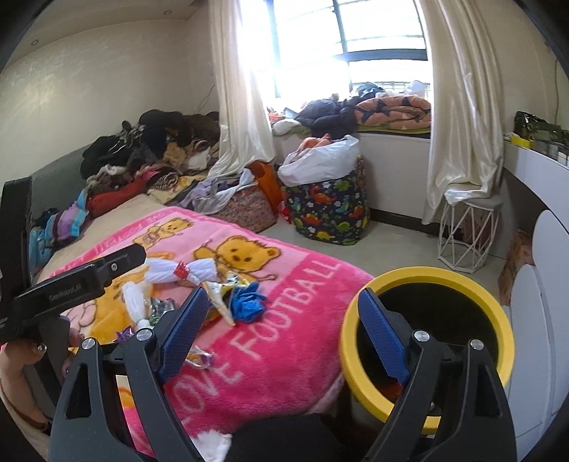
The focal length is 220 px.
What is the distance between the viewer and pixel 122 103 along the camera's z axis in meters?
1.547

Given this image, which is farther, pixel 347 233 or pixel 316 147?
pixel 347 233

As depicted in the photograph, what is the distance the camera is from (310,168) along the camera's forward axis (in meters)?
1.126

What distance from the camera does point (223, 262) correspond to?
0.449m

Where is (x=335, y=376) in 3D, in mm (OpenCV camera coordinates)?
(73, 201, 251)

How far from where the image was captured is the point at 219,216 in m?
1.449

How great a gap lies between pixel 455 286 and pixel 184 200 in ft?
5.733

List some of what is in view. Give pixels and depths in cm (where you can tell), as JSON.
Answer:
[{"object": "dinosaur-print basket", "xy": [331, 209], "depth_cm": 120.7}, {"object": "yellow-rimmed black bin", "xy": [359, 370], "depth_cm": 19.2}, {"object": "glove", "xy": [247, 306], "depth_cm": 30.6}, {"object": "white wire stool", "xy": [466, 234]}]

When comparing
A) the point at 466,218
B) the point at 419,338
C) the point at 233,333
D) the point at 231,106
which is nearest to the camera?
the point at 419,338

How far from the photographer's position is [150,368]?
0.055m

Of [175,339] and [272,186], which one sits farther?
[272,186]

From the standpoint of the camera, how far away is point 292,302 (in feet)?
1.110

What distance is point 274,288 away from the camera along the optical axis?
372mm

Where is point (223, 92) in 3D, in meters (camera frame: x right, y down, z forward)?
(-0.512, -1.200, 1.543)

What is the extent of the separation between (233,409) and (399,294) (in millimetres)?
302

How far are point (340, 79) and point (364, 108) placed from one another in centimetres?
93.4

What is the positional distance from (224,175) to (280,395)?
1624 millimetres
